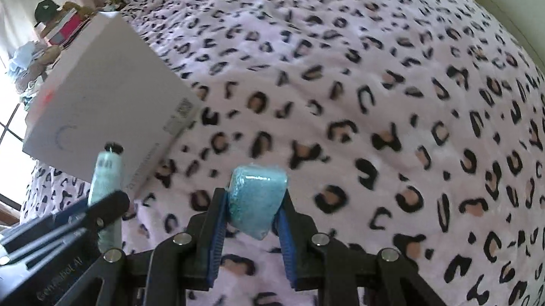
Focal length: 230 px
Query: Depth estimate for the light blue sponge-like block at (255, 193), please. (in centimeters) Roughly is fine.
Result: 10cm or so.
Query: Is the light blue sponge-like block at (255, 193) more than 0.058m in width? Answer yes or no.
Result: No
